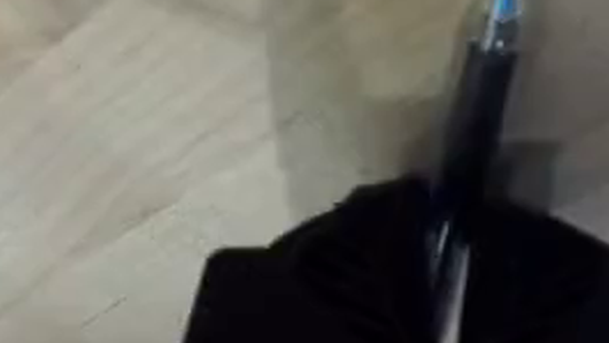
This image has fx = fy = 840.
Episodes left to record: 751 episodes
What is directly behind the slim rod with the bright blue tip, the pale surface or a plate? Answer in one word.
Surface
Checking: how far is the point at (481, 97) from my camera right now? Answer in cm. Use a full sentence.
From the lens, the point at (481, 97) is about 18.0 cm away.
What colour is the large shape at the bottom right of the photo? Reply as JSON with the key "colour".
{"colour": "black"}
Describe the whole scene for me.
A blurry close view shows a pale, wood-like surface with faint diagonal lines. A large black shape fills the lower right, and a slim dark and shiny rod rises from it towards the top edge. Soft shadows fall on the surface around the rod.
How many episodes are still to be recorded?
751 episodes
